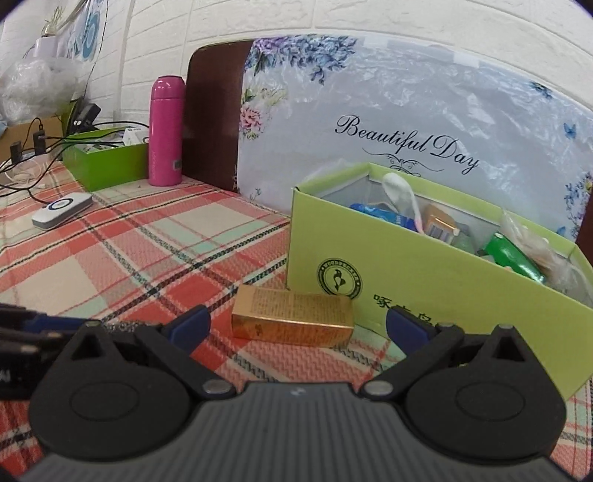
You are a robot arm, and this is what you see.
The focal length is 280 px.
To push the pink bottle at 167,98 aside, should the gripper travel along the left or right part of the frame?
Left.
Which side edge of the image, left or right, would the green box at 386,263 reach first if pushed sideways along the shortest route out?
Right.
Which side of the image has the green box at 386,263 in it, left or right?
Right.
